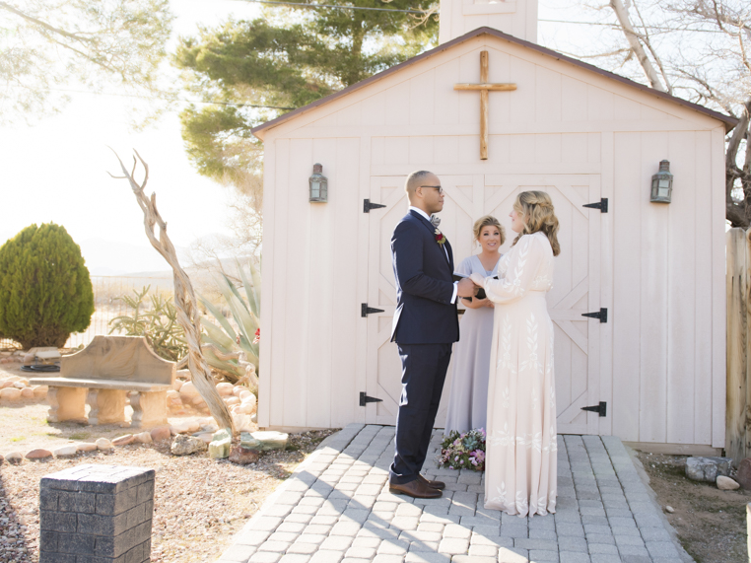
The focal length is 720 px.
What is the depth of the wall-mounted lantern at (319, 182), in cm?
662.5
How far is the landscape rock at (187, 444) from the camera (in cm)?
619.1
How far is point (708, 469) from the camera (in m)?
5.648
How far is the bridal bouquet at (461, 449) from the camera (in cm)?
515.6
